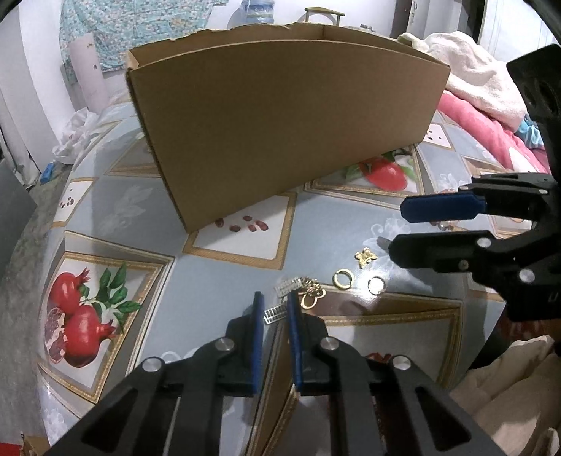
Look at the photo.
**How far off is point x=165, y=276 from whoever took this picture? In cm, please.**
12.6 centimeters

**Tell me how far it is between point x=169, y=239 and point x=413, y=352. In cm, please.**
16.6 centimeters

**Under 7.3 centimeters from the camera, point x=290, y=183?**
Nope

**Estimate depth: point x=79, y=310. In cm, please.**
10.4 centimeters

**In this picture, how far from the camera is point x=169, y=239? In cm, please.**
14.2 centimeters

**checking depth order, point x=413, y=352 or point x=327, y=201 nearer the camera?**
Point x=413, y=352

